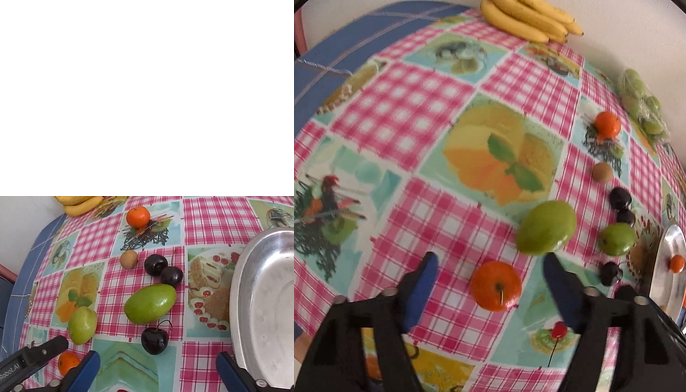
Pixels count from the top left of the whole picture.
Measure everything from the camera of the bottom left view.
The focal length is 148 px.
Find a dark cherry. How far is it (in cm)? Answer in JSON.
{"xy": [154, 341], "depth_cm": 14.1}
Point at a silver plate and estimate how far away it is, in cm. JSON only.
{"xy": [274, 332], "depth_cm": 12.0}
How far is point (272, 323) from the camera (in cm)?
12.4
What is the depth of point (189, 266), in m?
0.176
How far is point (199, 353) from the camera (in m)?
0.142
